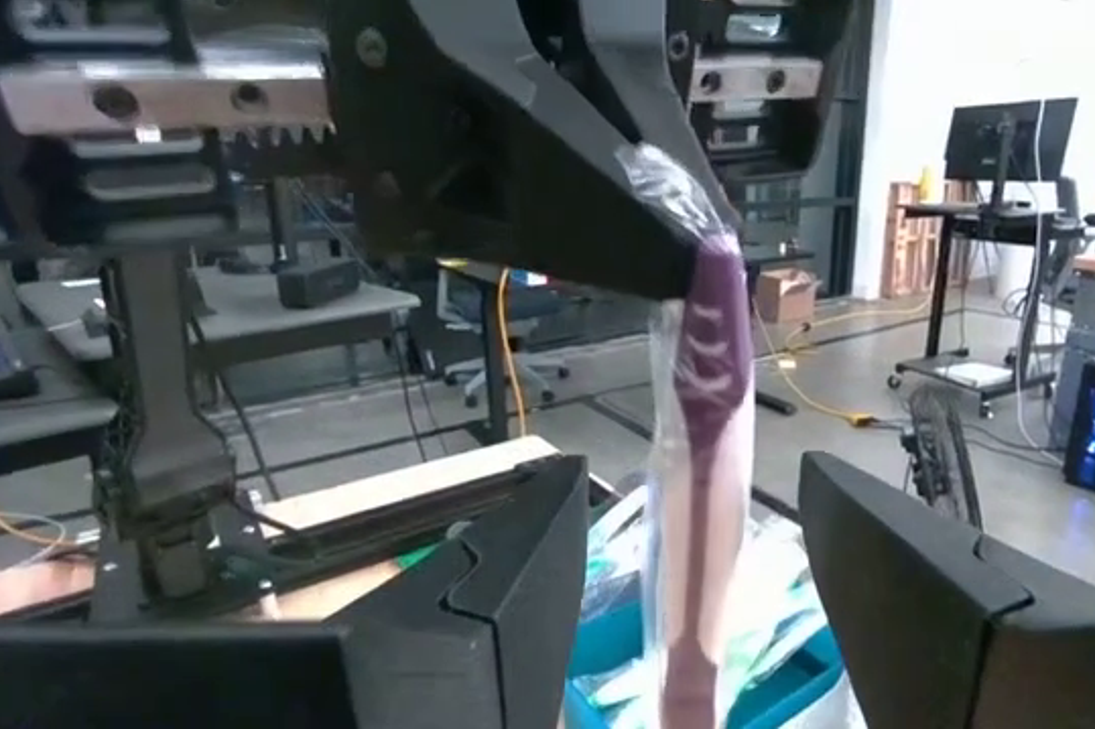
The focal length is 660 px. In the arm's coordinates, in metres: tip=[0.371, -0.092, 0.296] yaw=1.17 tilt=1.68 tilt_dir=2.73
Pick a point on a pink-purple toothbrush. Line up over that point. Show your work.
Pink-purple toothbrush: at (714, 354)
Going straight down, the gripper lands at: (707, 475)
Gap right in the image ≈ 0.000 m
Gap up in the image ≈ -0.013 m (measured parallel to the ground, though from here the point appears above the landing spot)
Image right, in the arm's axes = (cos(yaw), sin(yaw)) = (cos(1.17), sin(1.17)) = (0.390, 0.921)
Image up, in the arm's axes = (-sin(yaw), cos(yaw)) = (-0.921, 0.390)
Move = gap right × image right + gap up × image up = 0.000 × (0.390, 0.921) + (-0.013) × (-0.921, 0.390) = (0.012, -0.005) m
New position = tip + move = (0.371, -0.092) + (0.012, -0.005) = (0.383, -0.097) m
Length of the move = √(0.012² + (-0.005)²) = 0.013 m
Lined up before moving (within 0.02 m)? 0.013 < 0.02, so yes
